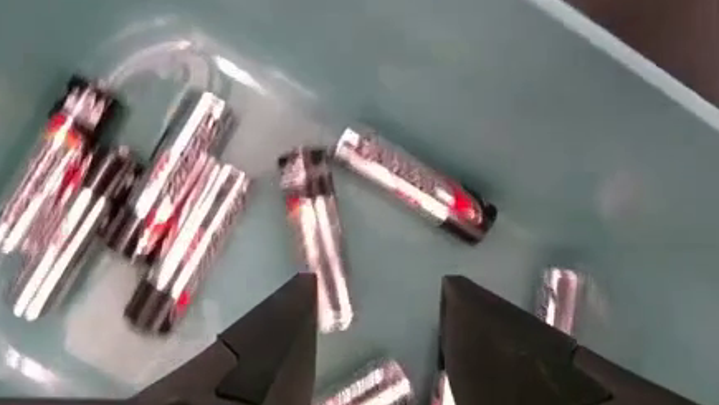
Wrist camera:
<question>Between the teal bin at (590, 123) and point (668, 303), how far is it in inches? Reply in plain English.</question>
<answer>Close to 2.6 inches.</answer>
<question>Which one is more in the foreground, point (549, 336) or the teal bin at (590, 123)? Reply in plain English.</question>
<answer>Closer: point (549, 336)</answer>
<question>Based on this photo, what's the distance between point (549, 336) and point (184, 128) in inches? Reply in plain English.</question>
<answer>Just about 4.1 inches.</answer>
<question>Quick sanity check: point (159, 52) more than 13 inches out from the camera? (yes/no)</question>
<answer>no</answer>
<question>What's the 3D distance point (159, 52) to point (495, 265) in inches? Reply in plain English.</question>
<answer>About 4.5 inches, straight-line.</answer>
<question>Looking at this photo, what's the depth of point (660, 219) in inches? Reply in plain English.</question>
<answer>4.9 inches, roughly.</answer>
